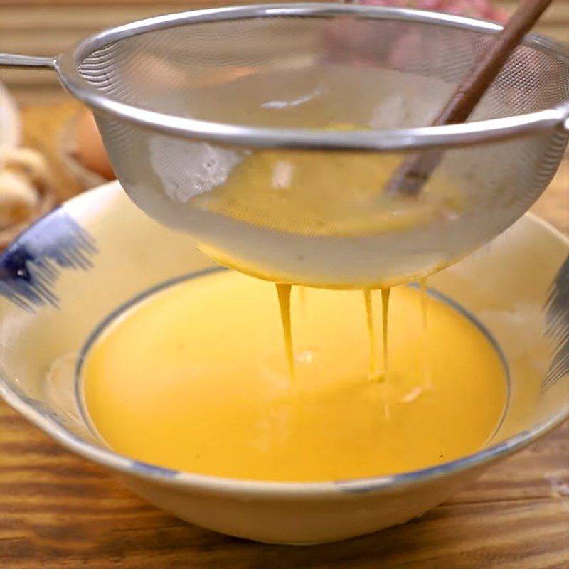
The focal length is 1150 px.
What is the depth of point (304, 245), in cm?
44.2
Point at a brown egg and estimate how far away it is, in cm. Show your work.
Location: (91, 146)
Edges: (79, 113), (107, 179)
Apparent span = sqrt((107 - 79)^2 + (179 - 113)^2) = 72 px
Real span ≈ 4.2 cm
Depth = focal length * real span / apparent span = 1150 * 4.2 / 72 = 67.1 cm
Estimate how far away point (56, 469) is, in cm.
47.7
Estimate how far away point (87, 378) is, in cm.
51.4
